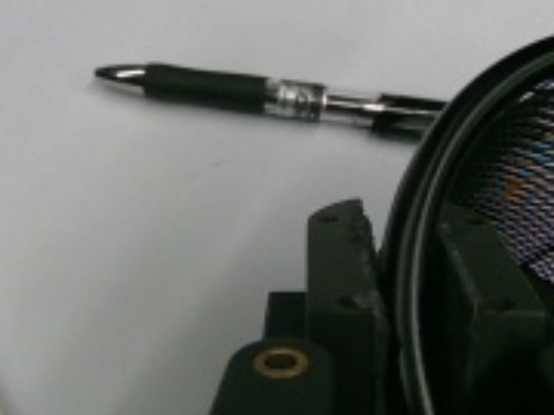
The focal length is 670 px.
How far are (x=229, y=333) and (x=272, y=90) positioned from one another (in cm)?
7.7

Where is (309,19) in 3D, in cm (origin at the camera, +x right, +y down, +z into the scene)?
(1.2, -6.7, 23.9)

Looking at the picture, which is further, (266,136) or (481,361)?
(266,136)

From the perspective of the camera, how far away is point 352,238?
102 millimetres

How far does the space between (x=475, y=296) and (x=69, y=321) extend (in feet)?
0.47

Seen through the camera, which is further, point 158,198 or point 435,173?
point 158,198

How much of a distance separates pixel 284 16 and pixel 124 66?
0.06 m

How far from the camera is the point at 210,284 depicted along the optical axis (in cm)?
20.1

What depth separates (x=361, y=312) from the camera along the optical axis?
79mm

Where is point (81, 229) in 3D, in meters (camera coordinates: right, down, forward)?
(-0.058, 0.007, 0.206)

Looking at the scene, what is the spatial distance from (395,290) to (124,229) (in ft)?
0.43

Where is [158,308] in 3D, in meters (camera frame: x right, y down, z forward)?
(-0.034, 0.029, 0.197)

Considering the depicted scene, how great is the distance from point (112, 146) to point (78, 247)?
35mm

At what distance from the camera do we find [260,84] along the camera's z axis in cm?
21.5

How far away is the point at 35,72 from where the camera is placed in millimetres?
226

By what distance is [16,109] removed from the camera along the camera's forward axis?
220mm

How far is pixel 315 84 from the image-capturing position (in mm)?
217

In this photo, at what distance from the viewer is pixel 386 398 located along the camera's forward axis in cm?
8.4

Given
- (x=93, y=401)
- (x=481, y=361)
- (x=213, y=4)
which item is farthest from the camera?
(x=213, y=4)

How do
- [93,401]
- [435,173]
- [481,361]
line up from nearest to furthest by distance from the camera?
[481,361] < [435,173] < [93,401]

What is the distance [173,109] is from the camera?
0.730 feet

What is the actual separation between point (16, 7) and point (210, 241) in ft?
0.35
